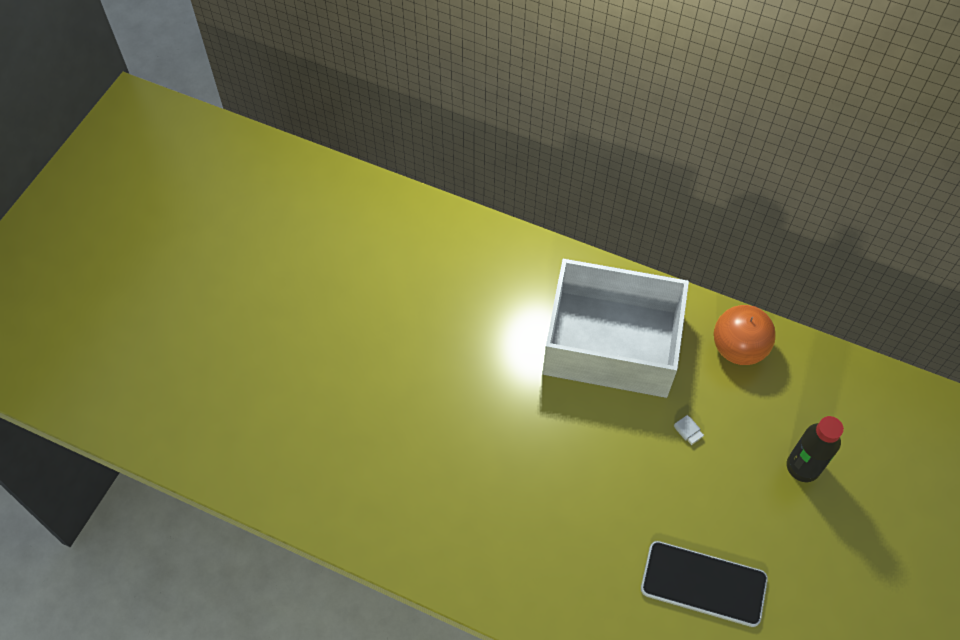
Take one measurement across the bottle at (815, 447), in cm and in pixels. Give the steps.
Actual size ≈ 4.4 cm
Edges: (800, 438), (831, 458)
Size in the image = √((831 - 800)² + (458 - 438)²) = 37 px
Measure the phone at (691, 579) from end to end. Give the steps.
Actual size ≈ 14.9 cm
Edges: (646, 567), (763, 600)
Size in the image = √((763 - 646)² + (600 - 567)²) = 122 px
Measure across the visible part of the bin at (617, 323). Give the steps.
Actual size ≈ 16.2 cm
Edges: (606, 385), (627, 270)
Size in the image = √((627 - 606)² + (385 - 270)²) = 117 px
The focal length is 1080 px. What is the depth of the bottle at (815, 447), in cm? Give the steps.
Depth = focal length × actual size / size in the image = 1080 × 4.4 / 37 = 128.4 cm
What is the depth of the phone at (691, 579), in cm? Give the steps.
Depth = focal length × actual size / size in the image = 1080 × 14.9 / 122 = 131.9 cm
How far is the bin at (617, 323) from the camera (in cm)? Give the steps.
Depth = focal length × actual size / size in the image = 1080 × 16.2 / 117 = 149.5 cm
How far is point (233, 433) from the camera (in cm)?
145.3
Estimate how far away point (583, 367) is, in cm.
145.7
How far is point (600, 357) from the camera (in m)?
1.42
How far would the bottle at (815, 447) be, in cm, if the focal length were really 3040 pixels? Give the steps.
Depth = focal length × actual size / size in the image = 3040 × 4.4 / 37 = 361.5 cm
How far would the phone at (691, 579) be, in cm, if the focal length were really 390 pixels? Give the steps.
Depth = focal length × actual size / size in the image = 390 × 14.9 / 122 = 47.6 cm
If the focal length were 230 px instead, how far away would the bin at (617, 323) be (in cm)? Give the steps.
Depth = focal length × actual size / size in the image = 230 × 16.2 / 117 = 31.8 cm
